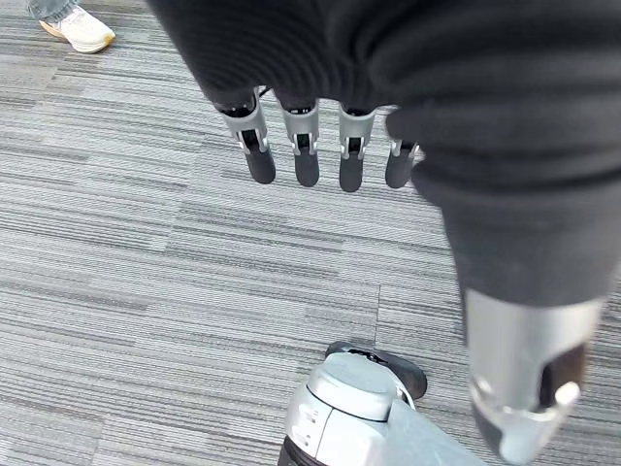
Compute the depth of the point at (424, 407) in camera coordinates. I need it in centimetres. 55.8 centimetres
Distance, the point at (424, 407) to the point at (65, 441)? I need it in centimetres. 67.0 centimetres
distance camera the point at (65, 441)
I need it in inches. 22.2 inches
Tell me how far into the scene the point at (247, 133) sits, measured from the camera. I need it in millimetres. 153 millimetres
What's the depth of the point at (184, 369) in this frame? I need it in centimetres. 59.0 centimetres
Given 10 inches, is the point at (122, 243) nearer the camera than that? no
